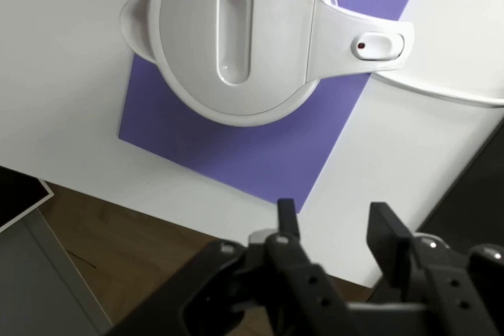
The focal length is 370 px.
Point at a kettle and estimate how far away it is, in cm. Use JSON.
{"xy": [264, 56], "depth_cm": 24.2}
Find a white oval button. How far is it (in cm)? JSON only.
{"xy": [380, 46], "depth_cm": 24.2}
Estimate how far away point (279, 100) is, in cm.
25.6
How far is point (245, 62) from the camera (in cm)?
24.6
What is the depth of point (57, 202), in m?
1.543
